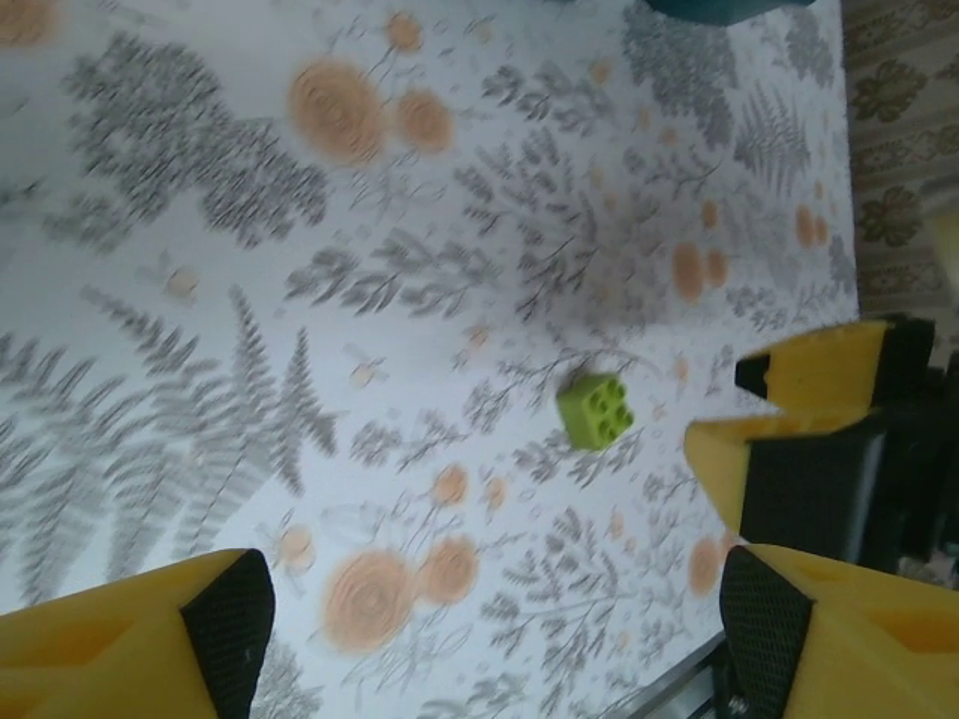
Q: What's the depth to the brick at column 595, row 409, in inches? Use a full sentence.
A: From where the picture was taken, the brick at column 595, row 409 is about 11.6 inches away.
Q: width of the brick at column 595, row 409, in inches? Use a full sentence.
A: A gripper closing on the brick at column 595, row 409 needs an opening of about 1.4 inches.
